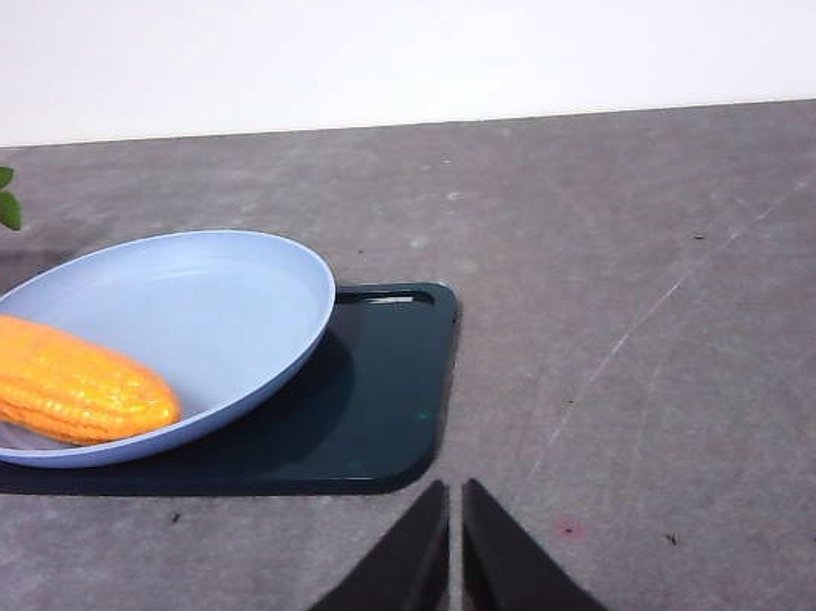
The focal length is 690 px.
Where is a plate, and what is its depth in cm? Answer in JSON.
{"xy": [212, 297], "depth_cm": 41.9}
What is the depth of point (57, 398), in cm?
29.6
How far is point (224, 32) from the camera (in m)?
0.674
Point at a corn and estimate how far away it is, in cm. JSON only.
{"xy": [57, 380], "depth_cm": 29.8}
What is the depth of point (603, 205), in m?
0.508
